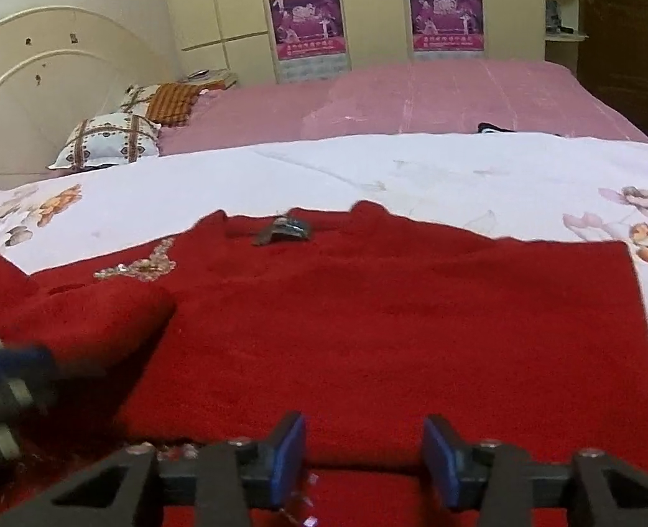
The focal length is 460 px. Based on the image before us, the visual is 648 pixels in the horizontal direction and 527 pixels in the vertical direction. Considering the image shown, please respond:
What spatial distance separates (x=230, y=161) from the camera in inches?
19.20

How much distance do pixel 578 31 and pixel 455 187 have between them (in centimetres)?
287.4

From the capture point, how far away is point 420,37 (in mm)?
2270

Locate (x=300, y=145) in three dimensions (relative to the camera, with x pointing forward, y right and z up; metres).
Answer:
(0.491, -0.027, 0.128)

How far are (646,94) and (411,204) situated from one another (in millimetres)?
3225

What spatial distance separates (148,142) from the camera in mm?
1390

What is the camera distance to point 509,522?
6.1 cm

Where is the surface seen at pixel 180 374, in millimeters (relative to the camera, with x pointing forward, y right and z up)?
(187, -62, -46)

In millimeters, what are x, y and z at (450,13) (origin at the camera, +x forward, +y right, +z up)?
(2157, 635, 1360)

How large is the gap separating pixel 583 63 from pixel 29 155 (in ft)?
10.079

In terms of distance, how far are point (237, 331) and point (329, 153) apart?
0.274 m

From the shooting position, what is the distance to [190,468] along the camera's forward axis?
8.9 cm

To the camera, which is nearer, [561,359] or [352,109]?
[561,359]

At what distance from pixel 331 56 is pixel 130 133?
1422mm

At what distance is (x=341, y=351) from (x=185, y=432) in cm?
7.0

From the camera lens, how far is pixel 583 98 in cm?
130.0

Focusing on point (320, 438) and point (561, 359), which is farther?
point (561, 359)

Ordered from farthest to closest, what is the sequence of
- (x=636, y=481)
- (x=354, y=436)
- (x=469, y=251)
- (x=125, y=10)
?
(x=125, y=10), (x=469, y=251), (x=354, y=436), (x=636, y=481)

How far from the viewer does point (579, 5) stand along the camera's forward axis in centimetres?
227.1

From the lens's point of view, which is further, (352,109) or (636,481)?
(352,109)

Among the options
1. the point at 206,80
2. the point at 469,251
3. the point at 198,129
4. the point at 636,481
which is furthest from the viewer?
the point at 206,80

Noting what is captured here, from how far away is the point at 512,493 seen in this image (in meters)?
0.071

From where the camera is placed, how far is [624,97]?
8.301 feet
